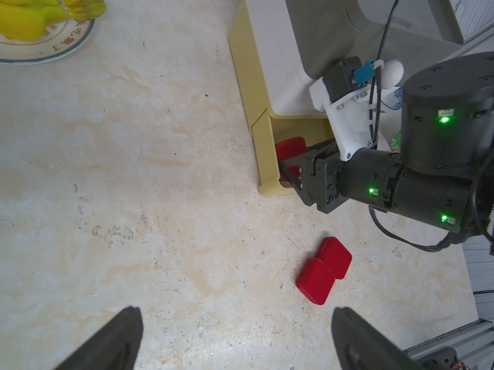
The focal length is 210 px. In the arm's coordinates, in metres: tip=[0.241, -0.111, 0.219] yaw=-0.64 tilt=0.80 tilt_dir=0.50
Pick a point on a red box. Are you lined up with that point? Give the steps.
Red box: pixel (333, 253)
Where the gripper would land, going straight down: (170, 270)
Error right in the picture ~ 0.273 m
Error up in the picture ~ 0.016 m
Picture right, in the arm's axes = (cos(yaw), sin(yaw)) = (cos(-0.64), sin(-0.64)) = (0.802, -0.597)
Picture up, in the arm's axes = (-sin(yaw), cos(yaw)) = (0.597, 0.802)
Move = error right * picture right + error up * picture up = 0.273 * (0.802, -0.597) + 0.016 * (0.597, 0.802) = (0.228, -0.150) m
Target = tip + move = (0.241, -0.111) + (0.228, -0.150) = (0.469, -0.261) m
Distance to move = sqrt(0.228**2 + (-0.150)**2) = 0.273 m
Lined up (within 0.02 m)? 0.273 >= 0.02, so no
